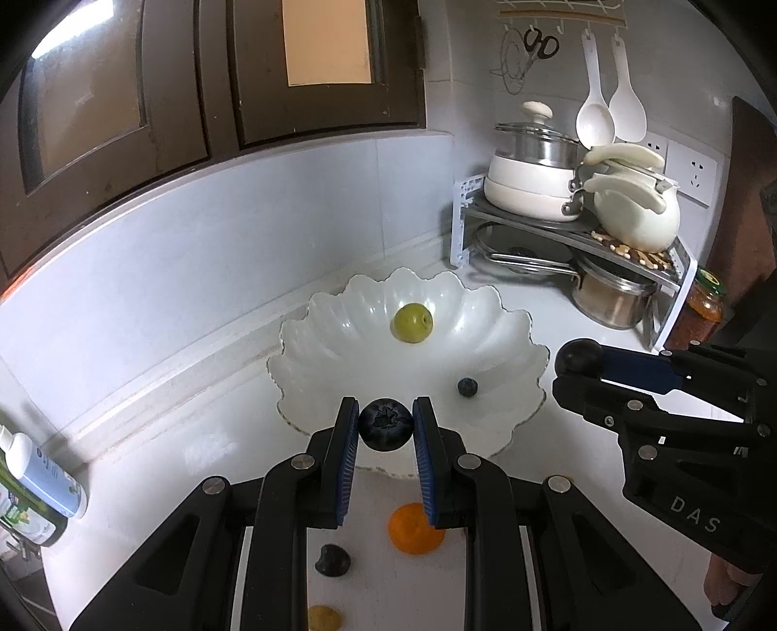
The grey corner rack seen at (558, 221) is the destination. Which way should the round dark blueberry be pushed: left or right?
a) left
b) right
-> b) right
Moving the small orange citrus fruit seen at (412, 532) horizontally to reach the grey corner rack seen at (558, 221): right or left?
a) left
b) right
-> b) right
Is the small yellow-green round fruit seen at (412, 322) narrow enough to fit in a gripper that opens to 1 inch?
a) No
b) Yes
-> a) No
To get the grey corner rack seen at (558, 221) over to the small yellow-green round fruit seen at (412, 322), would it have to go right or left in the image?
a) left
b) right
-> a) left
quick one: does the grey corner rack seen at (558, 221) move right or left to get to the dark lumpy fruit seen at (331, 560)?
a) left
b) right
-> a) left
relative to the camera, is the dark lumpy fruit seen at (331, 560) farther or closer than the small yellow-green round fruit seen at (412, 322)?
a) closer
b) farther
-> a) closer
